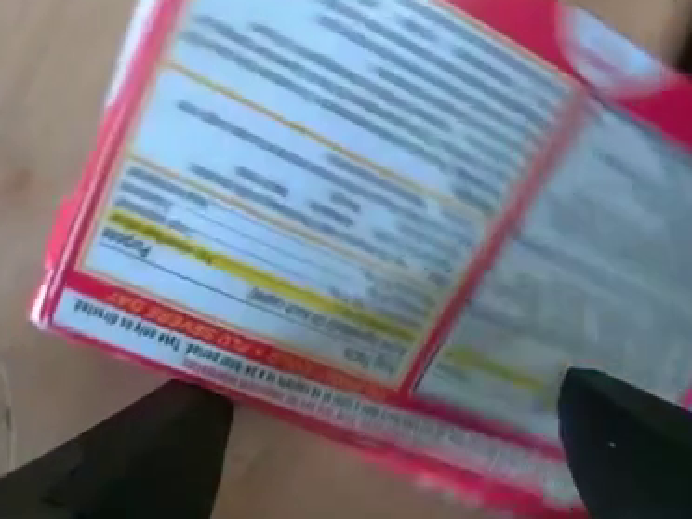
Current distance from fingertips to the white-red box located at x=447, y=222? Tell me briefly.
Looks like 34mm.
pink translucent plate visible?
nope
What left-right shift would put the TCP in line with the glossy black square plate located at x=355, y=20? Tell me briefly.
I can't spot any glossy black square plate.
